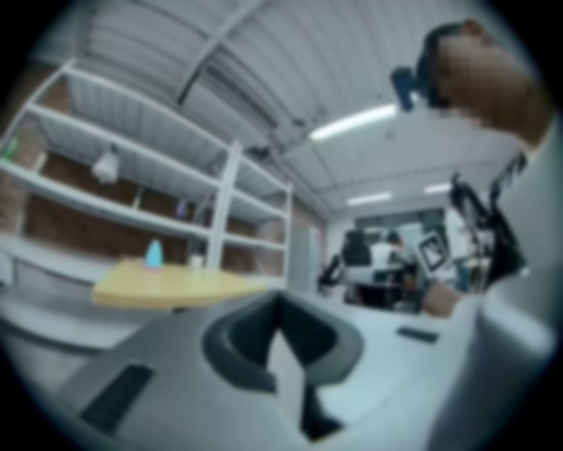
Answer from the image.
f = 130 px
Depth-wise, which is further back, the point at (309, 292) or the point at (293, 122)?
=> point at (309, 292)
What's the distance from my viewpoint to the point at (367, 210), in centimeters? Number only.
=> 466
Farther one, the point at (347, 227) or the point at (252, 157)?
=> point at (347, 227)
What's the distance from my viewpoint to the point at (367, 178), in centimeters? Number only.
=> 300
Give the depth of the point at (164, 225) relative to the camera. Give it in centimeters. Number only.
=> 71
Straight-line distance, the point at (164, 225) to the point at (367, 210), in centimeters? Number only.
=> 576
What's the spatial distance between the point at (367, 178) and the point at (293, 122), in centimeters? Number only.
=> 259
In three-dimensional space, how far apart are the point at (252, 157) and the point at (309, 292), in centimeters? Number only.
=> 269
